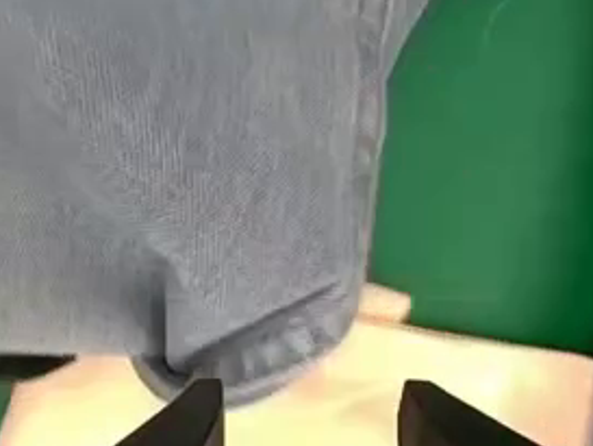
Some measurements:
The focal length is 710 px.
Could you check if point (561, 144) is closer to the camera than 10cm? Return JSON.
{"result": false}
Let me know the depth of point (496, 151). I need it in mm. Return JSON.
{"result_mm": 239}
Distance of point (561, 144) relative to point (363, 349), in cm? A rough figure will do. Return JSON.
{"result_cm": 10}
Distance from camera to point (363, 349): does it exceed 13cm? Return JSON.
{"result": true}
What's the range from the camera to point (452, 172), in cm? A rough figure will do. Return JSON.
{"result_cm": 24}
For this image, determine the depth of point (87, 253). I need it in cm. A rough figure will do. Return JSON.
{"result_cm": 18}
